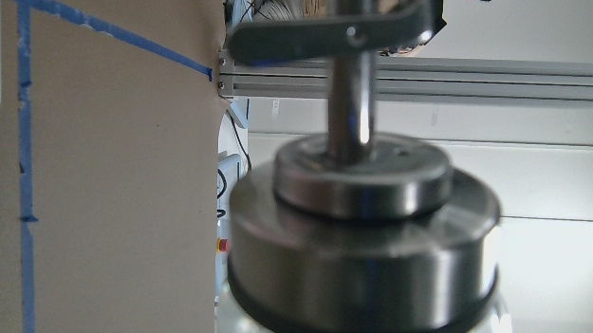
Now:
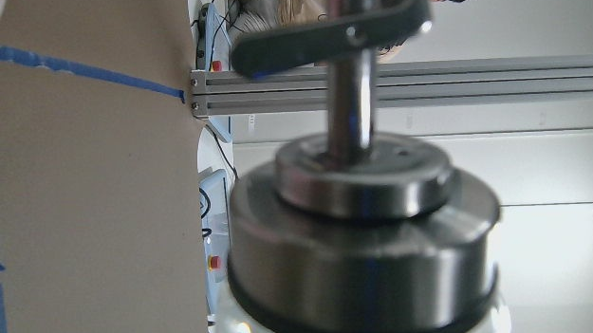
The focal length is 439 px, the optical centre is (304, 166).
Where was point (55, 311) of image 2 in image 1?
[78, 270]
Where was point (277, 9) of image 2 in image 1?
[302, 0]
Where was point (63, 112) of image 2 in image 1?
[100, 73]
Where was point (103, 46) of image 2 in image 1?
[142, 14]
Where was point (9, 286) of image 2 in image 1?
[39, 238]
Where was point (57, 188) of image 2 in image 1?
[90, 148]
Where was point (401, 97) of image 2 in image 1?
[429, 93]
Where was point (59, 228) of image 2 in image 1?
[88, 188]
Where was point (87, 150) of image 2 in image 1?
[120, 115]
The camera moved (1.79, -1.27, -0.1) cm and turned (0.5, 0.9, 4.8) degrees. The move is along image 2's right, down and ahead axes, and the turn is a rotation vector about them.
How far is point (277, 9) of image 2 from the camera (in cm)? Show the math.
In image 1: (302, 0)
Lens distortion: small
With the camera's turn undone = (302, 0) rotated by (-0.5, -0.9, -4.8) degrees = (281, 5)
Parallax in x = 281 - 277 = 4 px, too small to triangulate
Estimated depth ≈ 160.9 cm
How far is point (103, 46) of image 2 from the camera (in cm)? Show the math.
In image 1: (142, 14)
Lens distortion: small
With the camera's turn undone = (142, 14) rotated by (-0.5, -0.9, -4.8) degrees = (123, 32)
Parallax in x = 123 - 103 = 20 px
Pixels from centre = 123 - 304 = -181 px
Depth = (focal length × move right - pixels from centre × move ahead) / parallax = (439 × 1.79 - (-181) × (-0.1)) / 20 = (785.81 - 18.1) / 20 = 767.71 / 20 = 38.4 cm
